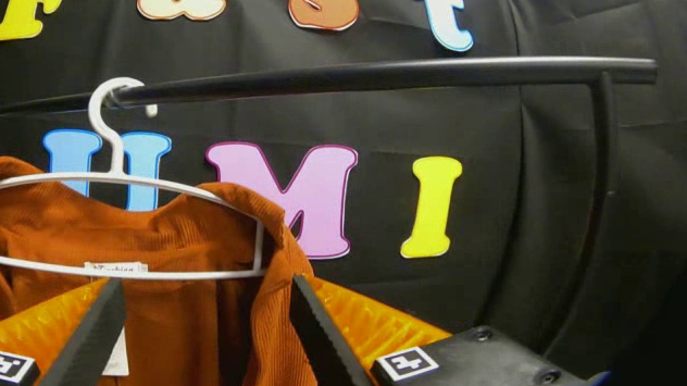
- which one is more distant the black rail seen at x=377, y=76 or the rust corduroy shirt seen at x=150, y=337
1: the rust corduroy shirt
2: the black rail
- 1
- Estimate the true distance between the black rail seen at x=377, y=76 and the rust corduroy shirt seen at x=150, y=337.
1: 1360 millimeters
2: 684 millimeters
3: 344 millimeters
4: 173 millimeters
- 3
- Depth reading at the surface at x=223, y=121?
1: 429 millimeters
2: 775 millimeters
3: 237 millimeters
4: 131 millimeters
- 2
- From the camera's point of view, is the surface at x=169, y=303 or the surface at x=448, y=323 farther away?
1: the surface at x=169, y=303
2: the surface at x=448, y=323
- 2
